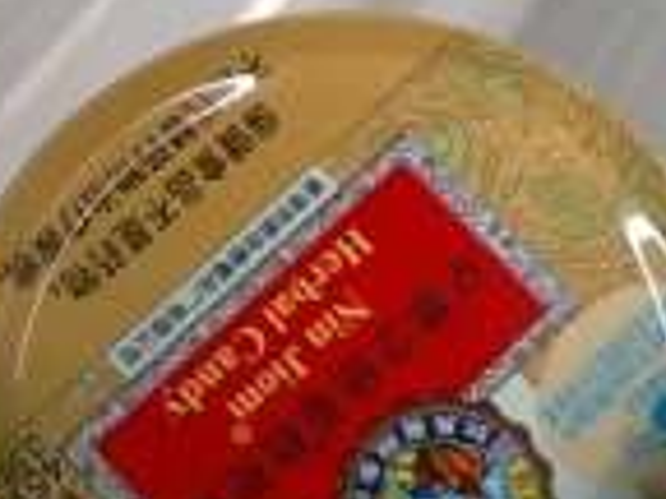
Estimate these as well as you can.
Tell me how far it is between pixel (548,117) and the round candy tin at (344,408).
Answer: About 1.2 in, straight-line.
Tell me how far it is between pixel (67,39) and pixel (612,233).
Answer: About 8.6 in, straight-line.
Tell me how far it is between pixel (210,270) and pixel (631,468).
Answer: About 1.5 in, straight-line.
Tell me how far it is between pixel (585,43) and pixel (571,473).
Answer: About 8.9 in, straight-line.
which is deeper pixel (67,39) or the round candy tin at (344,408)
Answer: Farther: pixel (67,39)
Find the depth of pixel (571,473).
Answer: It's 3.2 in away.
